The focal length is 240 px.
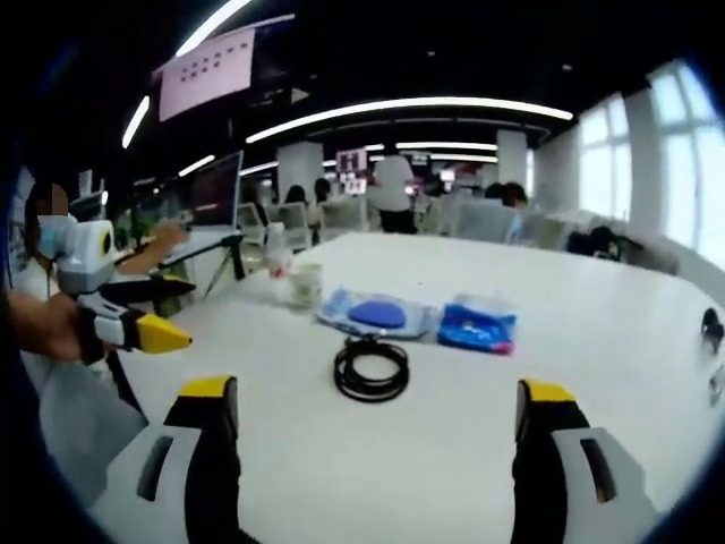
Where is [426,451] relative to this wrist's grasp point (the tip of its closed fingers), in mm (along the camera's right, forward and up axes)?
(44, 67, -126)

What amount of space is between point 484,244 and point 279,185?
16.772ft

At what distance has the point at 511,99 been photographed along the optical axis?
2696 millimetres

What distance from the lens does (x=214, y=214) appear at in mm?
639

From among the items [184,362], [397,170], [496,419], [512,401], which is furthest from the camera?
[397,170]

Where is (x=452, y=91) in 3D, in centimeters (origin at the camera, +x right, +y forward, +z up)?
(131.5, 295.6, 306.6)

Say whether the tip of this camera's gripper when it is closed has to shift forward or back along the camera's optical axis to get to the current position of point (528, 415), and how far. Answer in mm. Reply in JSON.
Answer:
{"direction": "back", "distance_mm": 62}

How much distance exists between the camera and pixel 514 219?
4.807ft

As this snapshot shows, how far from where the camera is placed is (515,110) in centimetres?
338.4

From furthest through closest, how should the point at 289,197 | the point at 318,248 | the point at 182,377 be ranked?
the point at 289,197 → the point at 318,248 → the point at 182,377

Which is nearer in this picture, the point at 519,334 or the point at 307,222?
the point at 519,334

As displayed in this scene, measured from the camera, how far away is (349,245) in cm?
99.7

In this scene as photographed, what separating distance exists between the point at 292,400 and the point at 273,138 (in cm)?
578.8

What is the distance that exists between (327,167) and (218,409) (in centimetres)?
559.2

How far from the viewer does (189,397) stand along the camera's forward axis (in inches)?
2.53

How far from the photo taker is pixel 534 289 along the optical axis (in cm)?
53.5

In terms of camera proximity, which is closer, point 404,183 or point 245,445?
point 245,445

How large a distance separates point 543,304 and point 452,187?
5354mm

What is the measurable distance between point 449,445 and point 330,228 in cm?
233.2

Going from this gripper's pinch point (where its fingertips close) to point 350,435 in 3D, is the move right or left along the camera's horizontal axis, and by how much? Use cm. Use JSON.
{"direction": "left", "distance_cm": 3.6}

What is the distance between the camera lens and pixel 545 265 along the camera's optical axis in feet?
2.337

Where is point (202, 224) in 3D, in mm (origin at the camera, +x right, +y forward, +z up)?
(-614, 689, 182)

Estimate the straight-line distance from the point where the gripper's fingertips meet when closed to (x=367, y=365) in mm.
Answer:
217

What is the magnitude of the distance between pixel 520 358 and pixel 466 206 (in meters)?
1.428

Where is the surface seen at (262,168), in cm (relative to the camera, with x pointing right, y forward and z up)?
(-255.9, 471.4, 247.7)

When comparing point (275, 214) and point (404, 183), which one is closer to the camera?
point (275, 214)

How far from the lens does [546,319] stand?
0.404m
